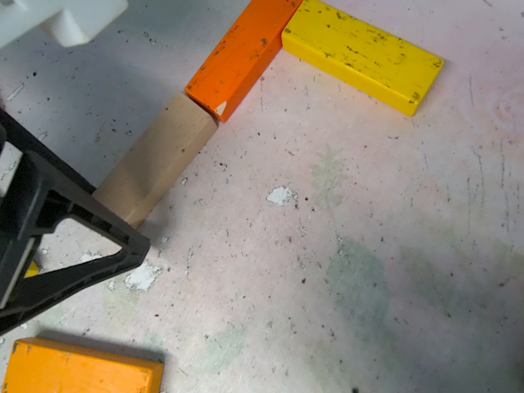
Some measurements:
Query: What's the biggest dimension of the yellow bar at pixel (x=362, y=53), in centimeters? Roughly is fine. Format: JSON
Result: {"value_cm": 9}
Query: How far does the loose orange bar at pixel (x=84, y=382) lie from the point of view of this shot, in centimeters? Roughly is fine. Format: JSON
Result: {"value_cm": 18}
